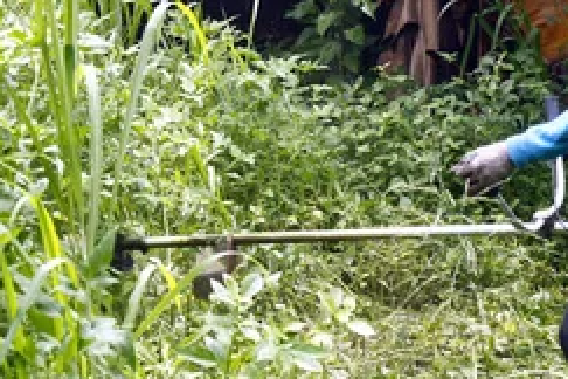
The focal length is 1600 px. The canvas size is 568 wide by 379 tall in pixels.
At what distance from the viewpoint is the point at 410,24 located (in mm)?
7749

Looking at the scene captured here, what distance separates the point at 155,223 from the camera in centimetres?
439

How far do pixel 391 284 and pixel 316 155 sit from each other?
1.87 feet

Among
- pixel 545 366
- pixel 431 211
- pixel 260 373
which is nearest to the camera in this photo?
pixel 260 373

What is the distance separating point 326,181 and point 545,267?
0.93m

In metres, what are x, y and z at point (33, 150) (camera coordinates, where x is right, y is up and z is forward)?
(-0.53, 0.08, 3.39)

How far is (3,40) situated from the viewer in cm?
345

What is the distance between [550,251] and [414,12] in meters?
1.78

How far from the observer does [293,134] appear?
19.7 feet

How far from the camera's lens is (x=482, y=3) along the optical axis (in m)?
7.85

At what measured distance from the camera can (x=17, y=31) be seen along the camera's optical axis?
341cm

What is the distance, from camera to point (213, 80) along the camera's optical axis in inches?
213

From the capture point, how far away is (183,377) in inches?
117

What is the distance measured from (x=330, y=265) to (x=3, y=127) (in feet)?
8.69

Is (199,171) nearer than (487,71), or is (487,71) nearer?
(199,171)

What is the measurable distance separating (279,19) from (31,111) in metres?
6.04

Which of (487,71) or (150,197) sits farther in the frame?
(487,71)

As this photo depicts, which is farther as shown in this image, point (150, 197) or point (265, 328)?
point (150, 197)

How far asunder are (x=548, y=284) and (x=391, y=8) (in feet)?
7.45

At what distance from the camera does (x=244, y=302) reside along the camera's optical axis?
2.90 meters

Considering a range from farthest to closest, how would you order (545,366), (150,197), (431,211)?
(431,211) → (545,366) → (150,197)

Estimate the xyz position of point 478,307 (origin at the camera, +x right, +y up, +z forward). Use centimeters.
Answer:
(70, -42, 572)

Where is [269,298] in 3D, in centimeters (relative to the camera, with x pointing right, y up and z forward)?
(-4, -34, 504)
